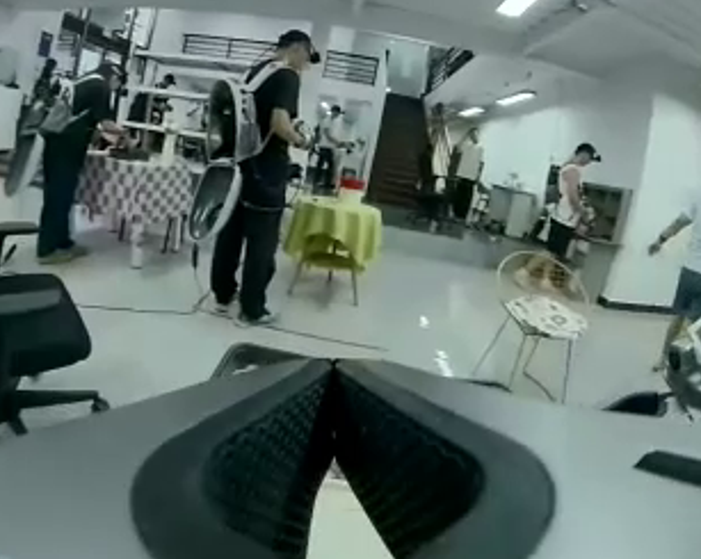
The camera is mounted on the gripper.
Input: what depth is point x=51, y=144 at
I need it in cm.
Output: 165.0 cm
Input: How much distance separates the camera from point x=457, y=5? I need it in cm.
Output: 273.4 cm
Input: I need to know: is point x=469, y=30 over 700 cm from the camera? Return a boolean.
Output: False
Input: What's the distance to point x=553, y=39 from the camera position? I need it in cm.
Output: 255.6 cm
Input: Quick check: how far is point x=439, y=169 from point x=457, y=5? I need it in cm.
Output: 214.6 cm
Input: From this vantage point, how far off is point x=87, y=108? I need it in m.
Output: 1.657 m
